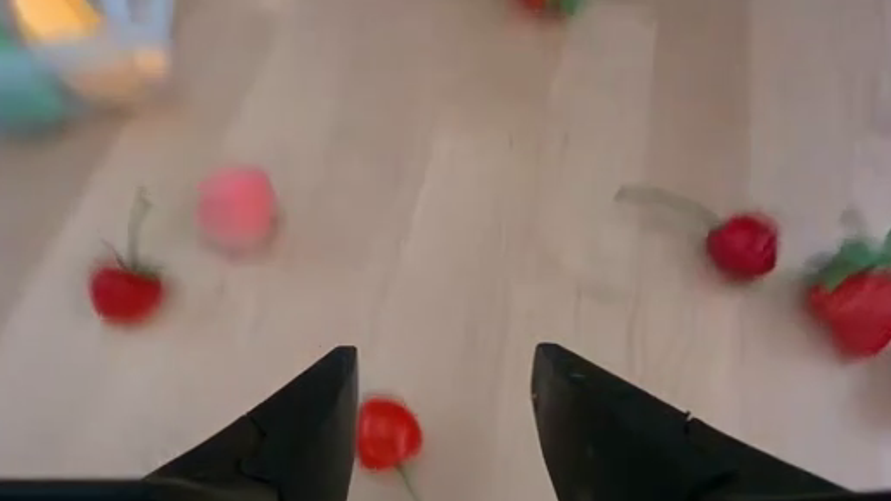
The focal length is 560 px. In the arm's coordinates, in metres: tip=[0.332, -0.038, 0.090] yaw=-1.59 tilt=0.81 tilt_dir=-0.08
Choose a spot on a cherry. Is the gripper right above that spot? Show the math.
Cherry: at (385, 431)
Going straight down, the gripper lands at: (398, 447)
Error right in the picture ≈ -0.004 m
Error up in the picture ≈ 0.006 m
Picture right, in the arm's axes = (cos(yaw), sin(yaw)) = (cos(-1.59), sin(-1.59)) = (-0.019, -1.000)
Picture up, in the arm's axes = (-sin(yaw), cos(yaw)) = (1.000, -0.019)
Move = error right × picture right + error up × picture up = -0.004 × (-0.019, -1.000) + 0.006 × (1.000, -0.019) = (0.006, 0.004) m
New position = tip + move = (0.332, -0.038) + (0.006, 0.004) = (0.338, -0.034) m
Distance to move = √(0.006² + 0.004²) = 0.007 m
Lined up (within 0.02 m)? 0.007 < 0.02, so yes
